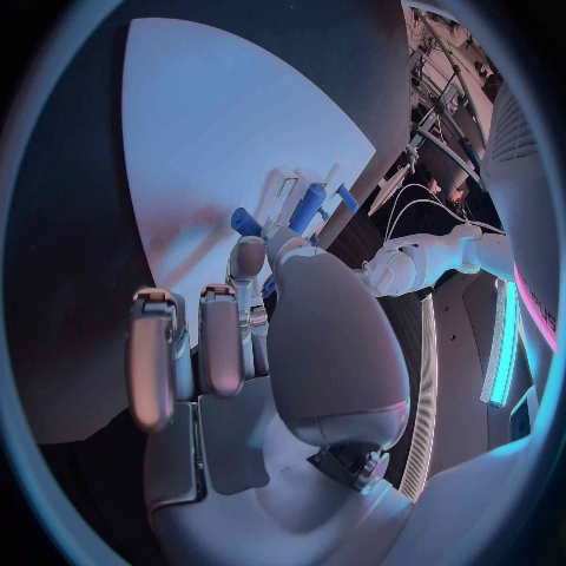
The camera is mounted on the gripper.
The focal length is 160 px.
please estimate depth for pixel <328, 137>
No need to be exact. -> 14 cm
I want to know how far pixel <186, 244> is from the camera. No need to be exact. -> 12 cm
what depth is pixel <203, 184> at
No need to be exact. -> 9 cm
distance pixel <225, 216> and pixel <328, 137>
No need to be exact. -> 13 cm
